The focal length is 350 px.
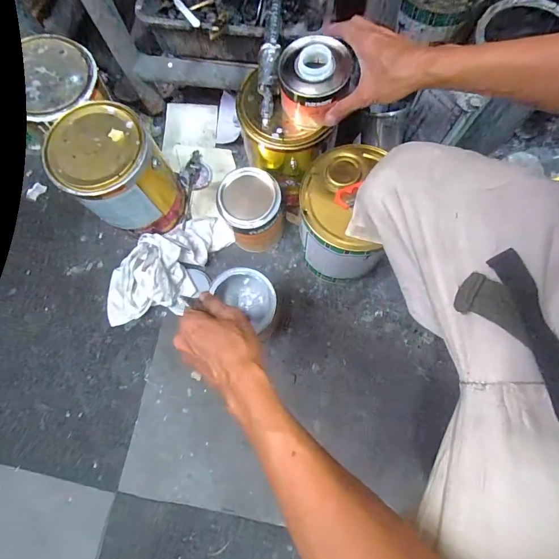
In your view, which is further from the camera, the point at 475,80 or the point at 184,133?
the point at 184,133

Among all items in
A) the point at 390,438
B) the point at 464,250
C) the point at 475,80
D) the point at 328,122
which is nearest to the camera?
the point at 464,250

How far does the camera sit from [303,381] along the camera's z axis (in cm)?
63.0

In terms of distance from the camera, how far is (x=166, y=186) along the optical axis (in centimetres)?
65.6

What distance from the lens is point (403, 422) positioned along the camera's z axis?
0.614 metres

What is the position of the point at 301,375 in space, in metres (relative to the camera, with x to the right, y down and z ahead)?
(0.039, 0.172, 0.633)

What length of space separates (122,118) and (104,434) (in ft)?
1.752

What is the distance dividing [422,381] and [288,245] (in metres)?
0.349

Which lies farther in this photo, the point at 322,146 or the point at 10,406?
the point at 10,406

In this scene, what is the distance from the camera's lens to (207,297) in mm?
422

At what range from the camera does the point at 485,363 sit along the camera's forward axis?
30.8 cm

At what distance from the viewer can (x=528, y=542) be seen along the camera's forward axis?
10.34 inches

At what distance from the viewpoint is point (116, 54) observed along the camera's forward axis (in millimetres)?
617

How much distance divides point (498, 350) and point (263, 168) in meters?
0.452

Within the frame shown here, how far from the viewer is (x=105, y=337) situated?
2.152 ft

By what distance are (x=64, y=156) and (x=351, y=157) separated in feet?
1.422

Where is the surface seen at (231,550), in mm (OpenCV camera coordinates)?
(-78, 439, 573)

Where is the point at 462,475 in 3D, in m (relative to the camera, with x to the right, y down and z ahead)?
(0.146, 0.157, 0.282)

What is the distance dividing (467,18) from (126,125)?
22.67 inches

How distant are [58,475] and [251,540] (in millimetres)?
349

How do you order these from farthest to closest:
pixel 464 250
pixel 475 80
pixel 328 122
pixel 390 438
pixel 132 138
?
pixel 390 438 > pixel 132 138 > pixel 328 122 > pixel 475 80 > pixel 464 250

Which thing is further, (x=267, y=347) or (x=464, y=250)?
(x=267, y=347)

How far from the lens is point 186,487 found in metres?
0.595
